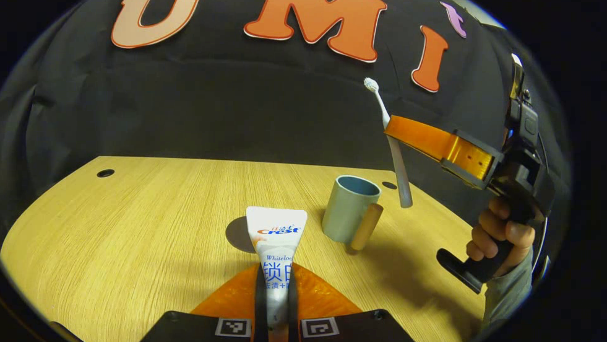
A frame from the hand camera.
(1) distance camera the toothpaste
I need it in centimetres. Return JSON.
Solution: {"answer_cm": 12.1}
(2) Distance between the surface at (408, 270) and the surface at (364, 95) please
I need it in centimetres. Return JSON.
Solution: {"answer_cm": 52.1}
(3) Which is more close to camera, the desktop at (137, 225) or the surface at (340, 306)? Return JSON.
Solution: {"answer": "surface at (340, 306)"}
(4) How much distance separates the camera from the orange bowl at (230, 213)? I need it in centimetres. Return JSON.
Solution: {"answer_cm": null}
